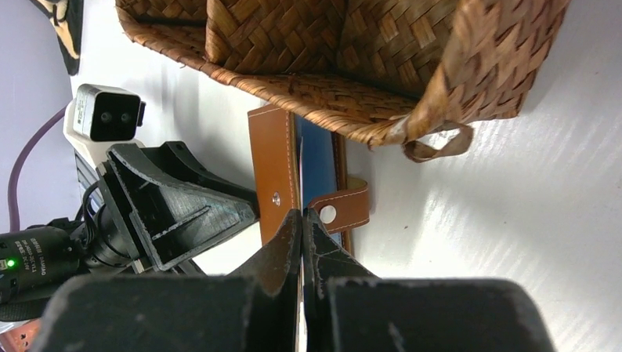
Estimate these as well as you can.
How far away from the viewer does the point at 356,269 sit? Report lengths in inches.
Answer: 3.2 in
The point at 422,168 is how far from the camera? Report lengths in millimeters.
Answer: 164 mm
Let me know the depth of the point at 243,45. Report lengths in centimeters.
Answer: 13.8 cm
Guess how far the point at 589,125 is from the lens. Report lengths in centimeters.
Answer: 11.9 cm
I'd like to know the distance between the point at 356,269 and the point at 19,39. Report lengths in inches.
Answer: 26.9 in
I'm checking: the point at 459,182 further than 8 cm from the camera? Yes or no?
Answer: yes
